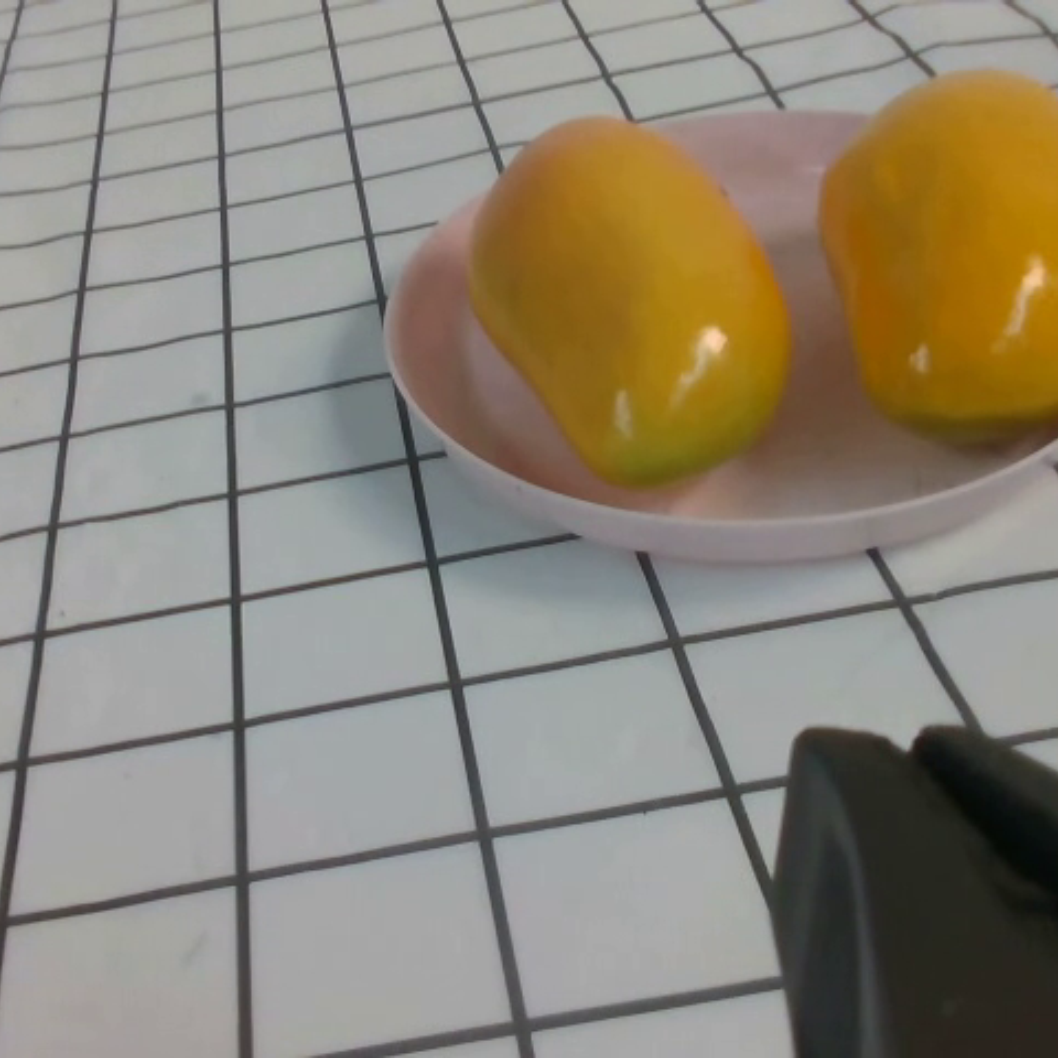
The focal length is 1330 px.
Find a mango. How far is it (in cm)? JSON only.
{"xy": [622, 285], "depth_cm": 29.7}
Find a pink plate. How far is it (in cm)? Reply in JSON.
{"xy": [838, 483], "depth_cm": 30.5}
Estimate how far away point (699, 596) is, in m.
0.292
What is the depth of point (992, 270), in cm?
28.1
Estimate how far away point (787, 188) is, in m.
0.400
